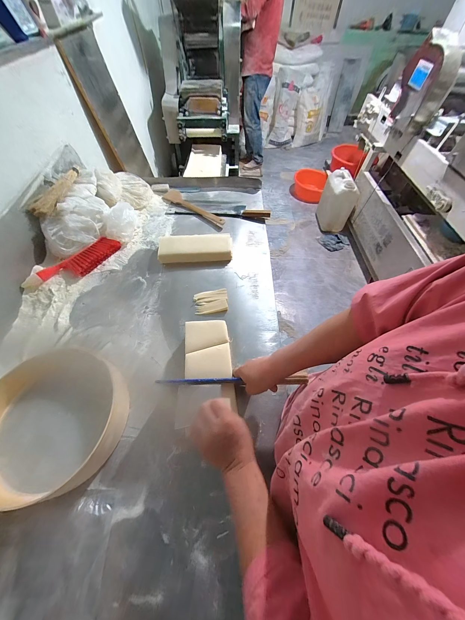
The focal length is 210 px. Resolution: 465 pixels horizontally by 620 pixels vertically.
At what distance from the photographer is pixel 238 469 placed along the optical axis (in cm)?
32.2

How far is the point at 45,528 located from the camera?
0.400m

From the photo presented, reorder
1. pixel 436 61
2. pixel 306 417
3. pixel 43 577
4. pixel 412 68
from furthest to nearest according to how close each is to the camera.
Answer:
pixel 412 68, pixel 436 61, pixel 43 577, pixel 306 417

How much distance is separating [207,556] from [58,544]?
277mm

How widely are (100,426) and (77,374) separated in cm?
14.6

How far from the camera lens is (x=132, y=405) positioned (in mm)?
521

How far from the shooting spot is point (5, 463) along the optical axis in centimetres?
40.0

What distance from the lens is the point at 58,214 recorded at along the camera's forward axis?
2.392ft

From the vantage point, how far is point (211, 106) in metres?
1.675

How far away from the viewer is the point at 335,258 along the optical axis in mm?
2153

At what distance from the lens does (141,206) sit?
0.964 meters

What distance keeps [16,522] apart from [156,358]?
0.383 meters

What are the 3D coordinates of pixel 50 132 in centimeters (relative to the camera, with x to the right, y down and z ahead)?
(-67.7, -65.8, 78.8)

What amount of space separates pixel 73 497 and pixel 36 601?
0.134 meters

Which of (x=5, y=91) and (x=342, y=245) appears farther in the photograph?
(x=342, y=245)

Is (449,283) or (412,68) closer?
(449,283)

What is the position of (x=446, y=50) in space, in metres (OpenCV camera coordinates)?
(1.407, -1.707, 1.397)

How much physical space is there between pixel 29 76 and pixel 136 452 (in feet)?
3.800

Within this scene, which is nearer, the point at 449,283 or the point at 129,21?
the point at 449,283

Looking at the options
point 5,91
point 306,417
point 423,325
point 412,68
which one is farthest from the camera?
point 412,68

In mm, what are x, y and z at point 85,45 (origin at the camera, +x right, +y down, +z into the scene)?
(-656, -1181, 949)

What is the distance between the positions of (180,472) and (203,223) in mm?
866

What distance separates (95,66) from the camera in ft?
3.455
